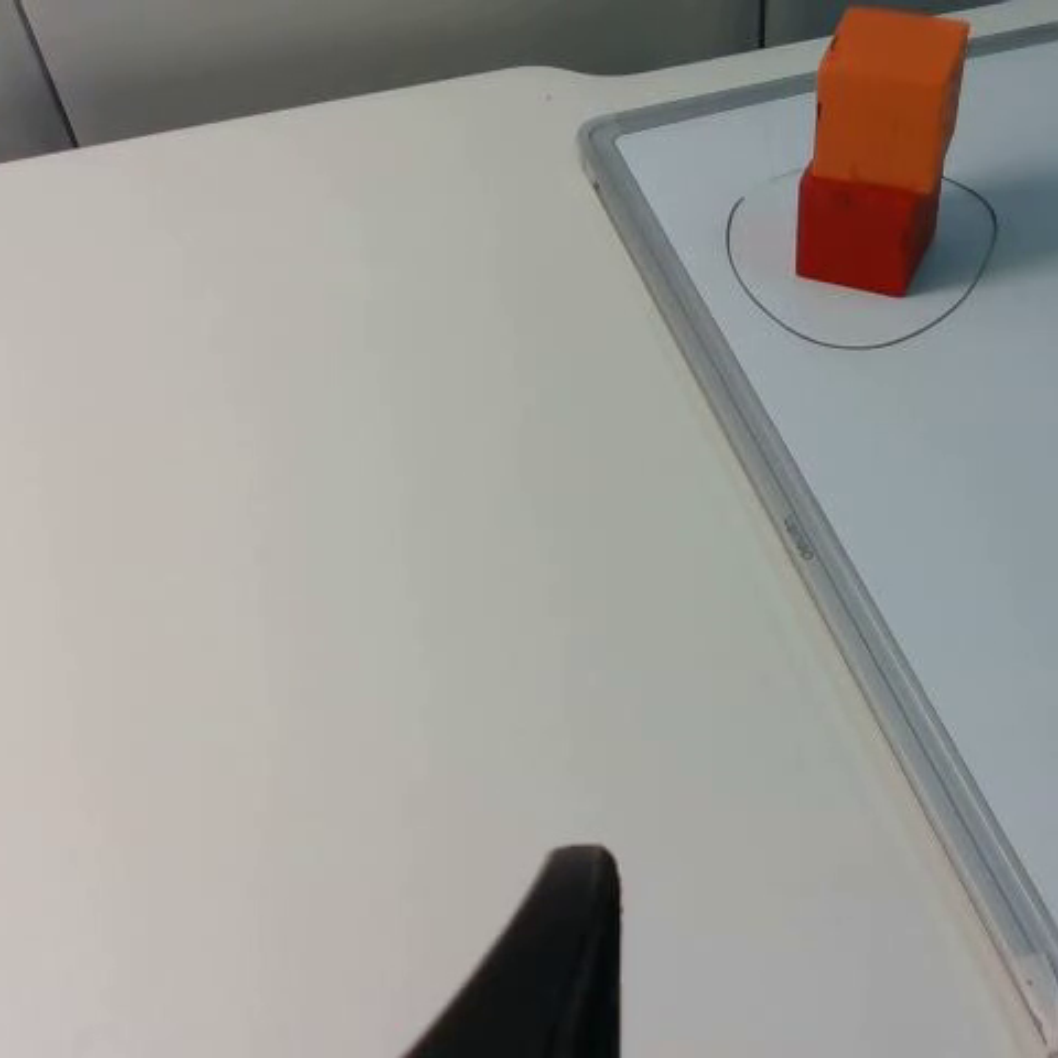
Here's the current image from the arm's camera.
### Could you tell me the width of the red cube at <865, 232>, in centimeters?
5.8

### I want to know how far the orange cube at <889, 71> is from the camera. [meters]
0.525

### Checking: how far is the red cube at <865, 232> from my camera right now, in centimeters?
57.3

